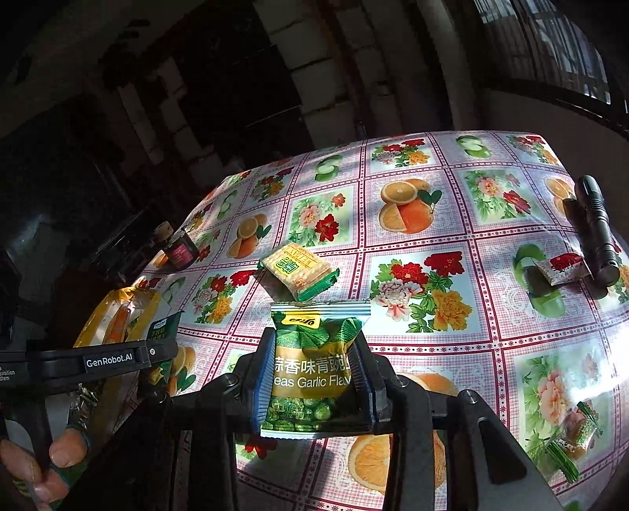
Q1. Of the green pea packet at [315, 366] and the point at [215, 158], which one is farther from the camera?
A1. the point at [215, 158]

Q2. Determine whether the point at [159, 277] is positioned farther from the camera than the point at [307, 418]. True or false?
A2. true

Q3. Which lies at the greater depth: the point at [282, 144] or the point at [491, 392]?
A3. the point at [282, 144]

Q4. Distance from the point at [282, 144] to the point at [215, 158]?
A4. 0.842 metres

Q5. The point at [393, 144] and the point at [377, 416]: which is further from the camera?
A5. the point at [393, 144]

